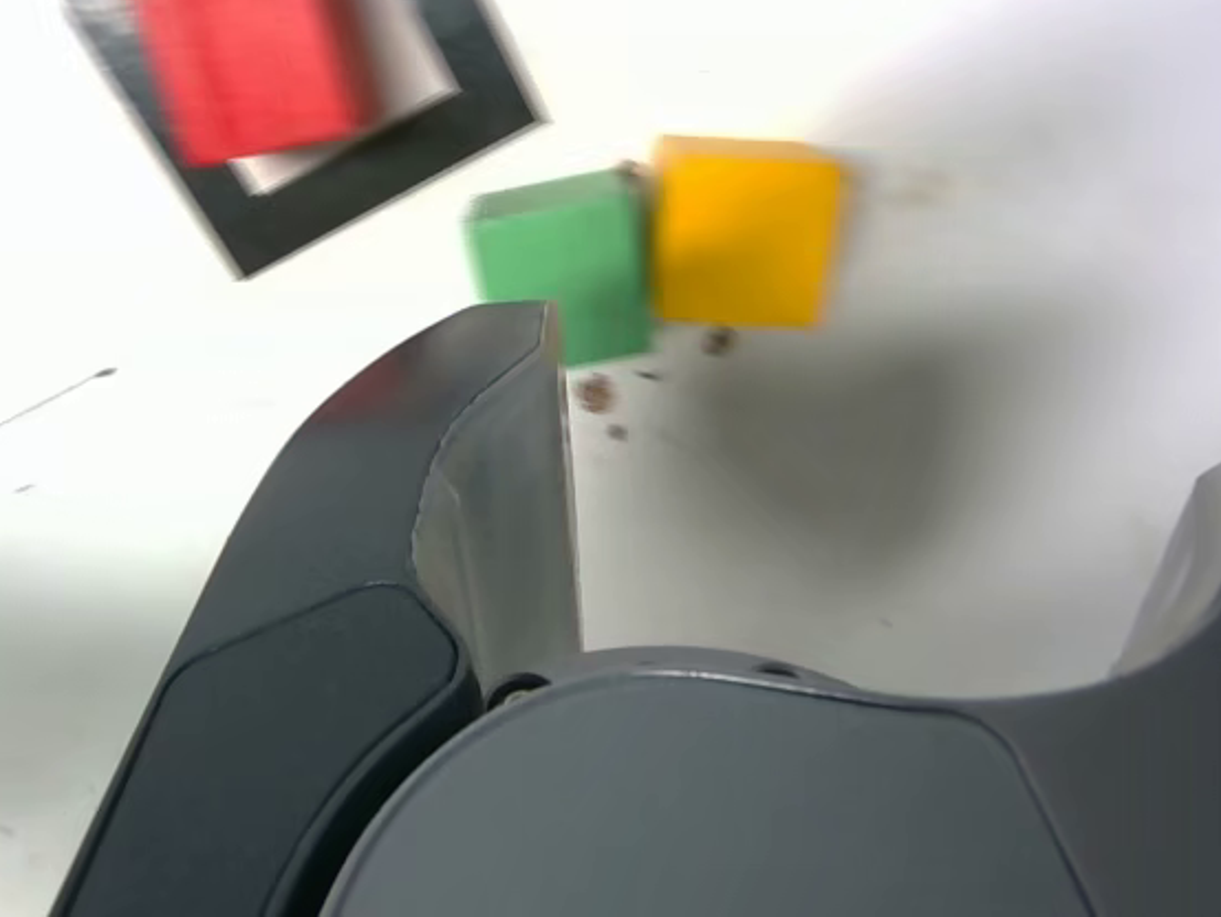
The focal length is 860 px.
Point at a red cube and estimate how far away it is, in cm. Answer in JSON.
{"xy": [256, 47], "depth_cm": 18.4}
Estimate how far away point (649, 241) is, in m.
0.219
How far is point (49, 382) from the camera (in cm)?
25.8
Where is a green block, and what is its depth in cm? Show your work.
Pixel: (565, 239)
Edge pixels: (480, 290), (644, 257)
Apparent size = √((644 − 480)² + (290 − 257)²) = 167 px
Actual size ≈ 4.1 cm
Depth = focal length × actual size / apparent size = 860 × 4.1 / 167 = 21.1 cm
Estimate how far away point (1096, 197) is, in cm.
23.7
